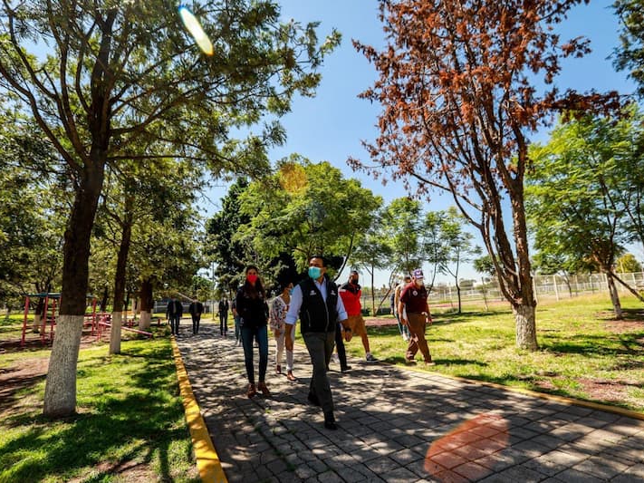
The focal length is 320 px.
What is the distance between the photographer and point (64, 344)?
5.48 m

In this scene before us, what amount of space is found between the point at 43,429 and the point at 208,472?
328 centimetres

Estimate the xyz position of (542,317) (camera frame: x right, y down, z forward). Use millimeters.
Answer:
(11135, 3846, 15731)

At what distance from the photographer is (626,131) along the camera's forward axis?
11.9 m

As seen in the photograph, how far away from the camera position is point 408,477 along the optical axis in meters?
2.78

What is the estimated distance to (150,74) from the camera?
22.4ft

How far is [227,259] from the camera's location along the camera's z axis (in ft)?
120

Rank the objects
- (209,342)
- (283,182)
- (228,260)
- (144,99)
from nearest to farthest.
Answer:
(144,99) < (283,182) < (209,342) < (228,260)

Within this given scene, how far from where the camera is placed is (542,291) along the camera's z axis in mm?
31764

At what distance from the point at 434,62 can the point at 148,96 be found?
6.99 meters

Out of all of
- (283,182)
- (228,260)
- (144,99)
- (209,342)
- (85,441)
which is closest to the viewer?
(85,441)

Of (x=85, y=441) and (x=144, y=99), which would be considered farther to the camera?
(x=144, y=99)

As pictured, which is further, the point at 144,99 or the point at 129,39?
the point at 144,99

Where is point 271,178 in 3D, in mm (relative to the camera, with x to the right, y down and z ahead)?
(-1362, -1702, 8871)

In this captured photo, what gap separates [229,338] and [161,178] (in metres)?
10.0

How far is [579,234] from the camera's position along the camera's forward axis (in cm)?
1232

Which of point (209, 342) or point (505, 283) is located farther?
point (209, 342)

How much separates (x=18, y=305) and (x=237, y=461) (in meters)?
51.6

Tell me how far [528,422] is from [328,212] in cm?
1432

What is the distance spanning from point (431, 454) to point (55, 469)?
3805 mm

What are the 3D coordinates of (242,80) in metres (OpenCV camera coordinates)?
(-1.56, -3.19, 6.48)

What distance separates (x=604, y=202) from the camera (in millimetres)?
12515

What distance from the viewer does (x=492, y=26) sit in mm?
7654
